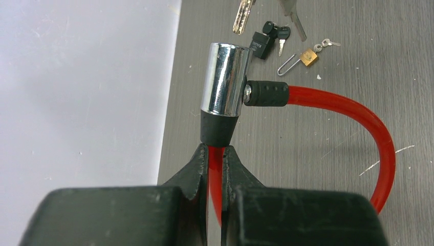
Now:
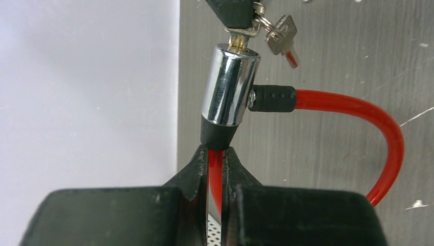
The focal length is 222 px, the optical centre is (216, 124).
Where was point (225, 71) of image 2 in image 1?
moved
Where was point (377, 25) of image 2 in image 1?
hidden
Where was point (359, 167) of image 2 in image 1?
hidden
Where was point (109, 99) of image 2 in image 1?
[96, 149]
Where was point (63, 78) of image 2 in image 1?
[55, 125]
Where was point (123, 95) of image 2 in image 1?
[110, 146]
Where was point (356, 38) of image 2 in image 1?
hidden
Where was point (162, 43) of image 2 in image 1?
[154, 103]
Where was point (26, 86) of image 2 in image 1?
[16, 130]
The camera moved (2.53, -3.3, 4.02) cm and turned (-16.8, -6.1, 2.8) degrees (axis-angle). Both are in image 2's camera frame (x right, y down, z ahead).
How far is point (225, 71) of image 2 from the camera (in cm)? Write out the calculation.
Same point in image 1: it moved, so can't triangulate
Estimated depth ≈ 11.4 cm
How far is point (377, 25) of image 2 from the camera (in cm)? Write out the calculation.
Same point in image 1: hidden, so can't triangulate
Estimated depth ≈ 28.9 cm
